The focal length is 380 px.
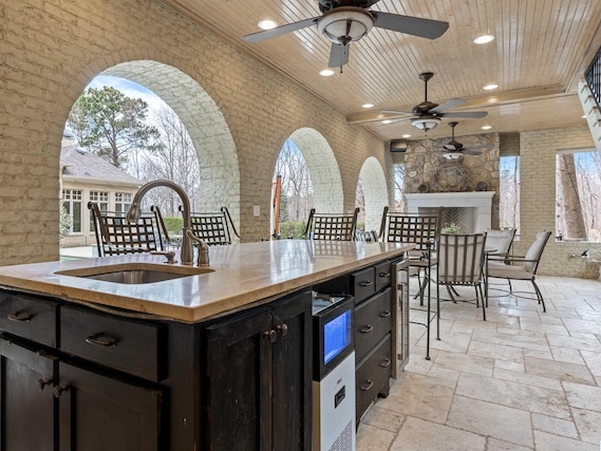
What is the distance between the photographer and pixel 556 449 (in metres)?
1.89

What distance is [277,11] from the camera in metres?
3.59

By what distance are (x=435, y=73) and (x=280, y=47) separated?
225cm

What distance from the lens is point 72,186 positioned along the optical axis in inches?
344

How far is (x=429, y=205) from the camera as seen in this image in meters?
9.05

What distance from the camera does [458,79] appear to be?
5.50 meters

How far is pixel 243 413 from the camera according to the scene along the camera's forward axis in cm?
101

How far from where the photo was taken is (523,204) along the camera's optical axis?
825 centimetres

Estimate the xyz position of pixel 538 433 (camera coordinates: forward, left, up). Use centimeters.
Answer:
(203, -124, -109)

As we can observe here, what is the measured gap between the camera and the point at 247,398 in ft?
3.37

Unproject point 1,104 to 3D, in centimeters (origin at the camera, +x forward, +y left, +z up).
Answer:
(231, 187, 76)

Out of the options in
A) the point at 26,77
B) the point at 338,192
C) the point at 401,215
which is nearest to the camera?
the point at 26,77

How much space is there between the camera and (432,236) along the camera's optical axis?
11.4ft

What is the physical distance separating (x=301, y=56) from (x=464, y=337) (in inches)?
143

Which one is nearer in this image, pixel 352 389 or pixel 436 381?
pixel 352 389

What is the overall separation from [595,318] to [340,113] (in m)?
4.82

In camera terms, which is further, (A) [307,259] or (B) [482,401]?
(B) [482,401]

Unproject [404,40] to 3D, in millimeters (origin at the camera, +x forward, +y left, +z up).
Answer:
(4224, -1141, 2044)

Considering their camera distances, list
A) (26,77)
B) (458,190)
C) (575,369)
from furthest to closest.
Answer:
1. (458,190)
2. (575,369)
3. (26,77)

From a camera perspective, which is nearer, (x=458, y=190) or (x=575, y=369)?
(x=575, y=369)

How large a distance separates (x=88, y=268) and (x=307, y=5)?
3157 millimetres

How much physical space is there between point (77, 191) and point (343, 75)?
280 inches

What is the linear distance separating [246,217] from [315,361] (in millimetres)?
3399
